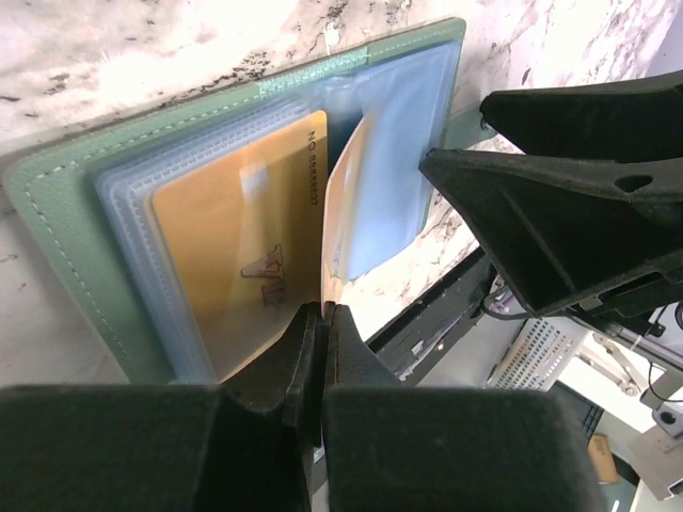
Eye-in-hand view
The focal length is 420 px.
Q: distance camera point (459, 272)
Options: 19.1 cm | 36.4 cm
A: 36.4 cm
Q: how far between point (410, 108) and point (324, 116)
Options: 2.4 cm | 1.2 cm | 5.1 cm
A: 5.1 cm
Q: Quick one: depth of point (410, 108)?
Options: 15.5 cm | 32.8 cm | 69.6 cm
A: 15.5 cm
